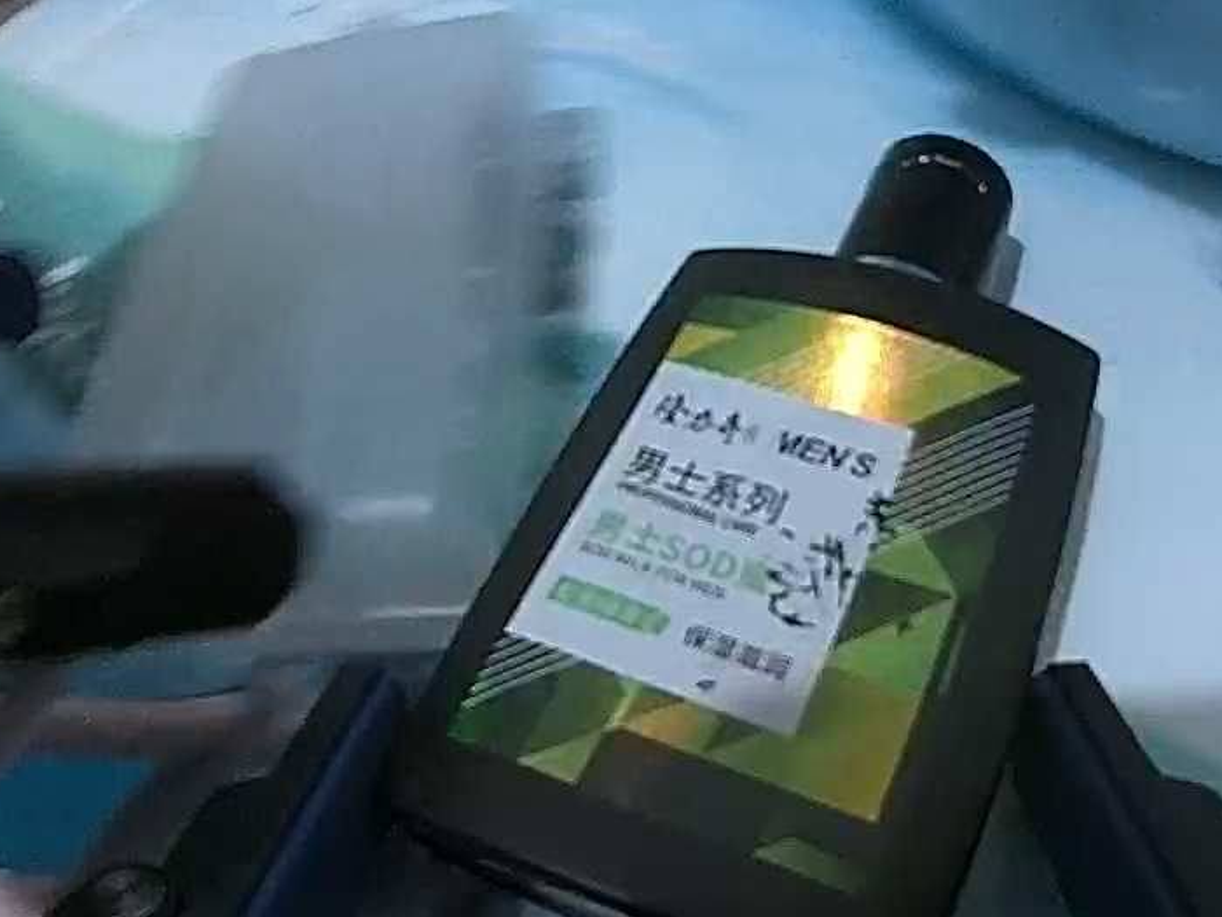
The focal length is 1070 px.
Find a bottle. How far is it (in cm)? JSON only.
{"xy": [721, 710], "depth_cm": 10.1}
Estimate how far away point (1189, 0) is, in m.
0.142
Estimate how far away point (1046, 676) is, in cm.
10.8
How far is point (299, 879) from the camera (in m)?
0.078
